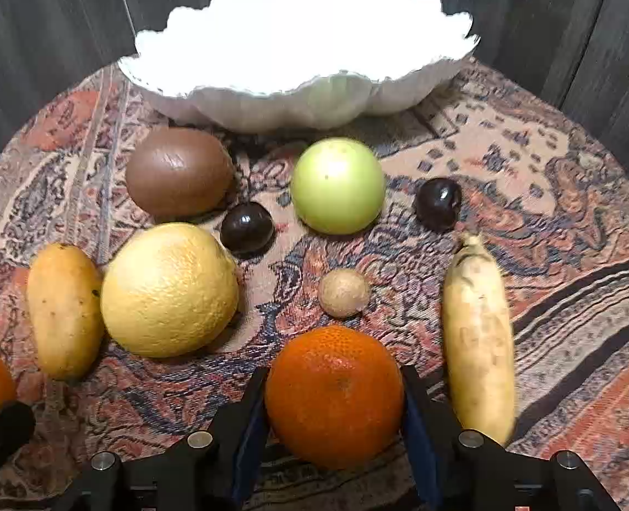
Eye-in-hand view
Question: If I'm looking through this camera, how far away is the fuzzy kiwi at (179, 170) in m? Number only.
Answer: 0.164

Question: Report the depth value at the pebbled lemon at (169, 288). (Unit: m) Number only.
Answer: 0.114

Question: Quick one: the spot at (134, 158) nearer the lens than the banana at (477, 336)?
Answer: No.

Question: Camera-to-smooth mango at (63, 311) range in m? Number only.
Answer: 0.131

